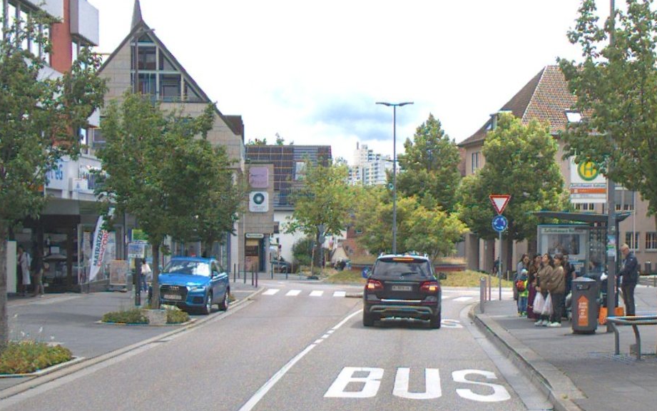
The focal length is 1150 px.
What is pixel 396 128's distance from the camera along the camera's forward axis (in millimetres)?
54035

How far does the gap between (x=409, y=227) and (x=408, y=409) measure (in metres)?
54.1

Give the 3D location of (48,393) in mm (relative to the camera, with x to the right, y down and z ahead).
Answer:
(-3517, 2258, 14597)

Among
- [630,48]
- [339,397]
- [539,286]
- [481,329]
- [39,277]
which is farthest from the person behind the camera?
[39,277]

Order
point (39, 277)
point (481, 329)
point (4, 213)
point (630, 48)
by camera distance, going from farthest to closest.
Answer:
1. point (39, 277)
2. point (481, 329)
3. point (4, 213)
4. point (630, 48)

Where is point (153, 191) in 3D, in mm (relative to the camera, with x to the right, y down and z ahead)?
(-4252, -315, 28302)

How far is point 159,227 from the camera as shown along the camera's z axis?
30368 mm

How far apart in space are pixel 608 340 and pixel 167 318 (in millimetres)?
12484

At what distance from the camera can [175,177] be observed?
101 ft

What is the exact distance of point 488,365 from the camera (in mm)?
18270

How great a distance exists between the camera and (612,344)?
784 inches

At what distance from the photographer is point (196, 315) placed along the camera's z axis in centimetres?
3486

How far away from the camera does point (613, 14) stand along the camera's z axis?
54.5 feet

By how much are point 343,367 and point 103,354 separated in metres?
5.01

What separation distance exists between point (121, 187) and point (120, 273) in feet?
54.9

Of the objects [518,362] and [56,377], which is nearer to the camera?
[56,377]

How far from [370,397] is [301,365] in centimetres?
447

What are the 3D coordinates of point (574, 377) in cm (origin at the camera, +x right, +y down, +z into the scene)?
(311, 206, 1433)

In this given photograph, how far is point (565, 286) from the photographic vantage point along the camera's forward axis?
25158 mm

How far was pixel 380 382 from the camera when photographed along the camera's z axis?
1534 cm

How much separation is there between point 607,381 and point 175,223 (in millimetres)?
17559

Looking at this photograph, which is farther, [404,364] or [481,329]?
[481,329]

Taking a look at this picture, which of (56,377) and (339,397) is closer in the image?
(339,397)
